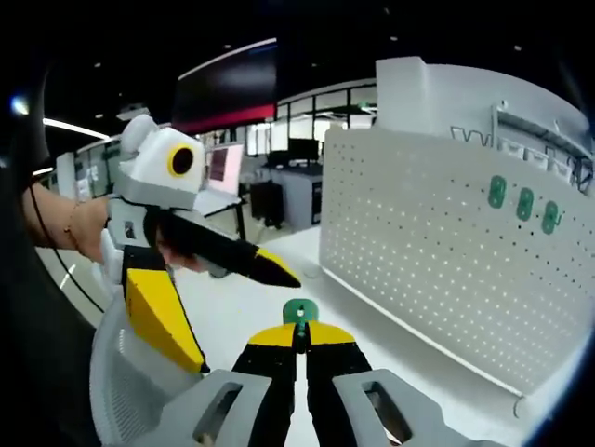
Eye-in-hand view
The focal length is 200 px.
Question: Is it the point at x=442, y=169 or the point at x=311, y=205 that's farther from the camera?
Answer: the point at x=311, y=205

Question: Checking: how far is the point at x=429, y=143 from my camera right now?
Answer: 23.6 cm

Question: The point at x=285, y=318: more than 7.4 cm from the lens or not? Answer yes or no.
Answer: yes

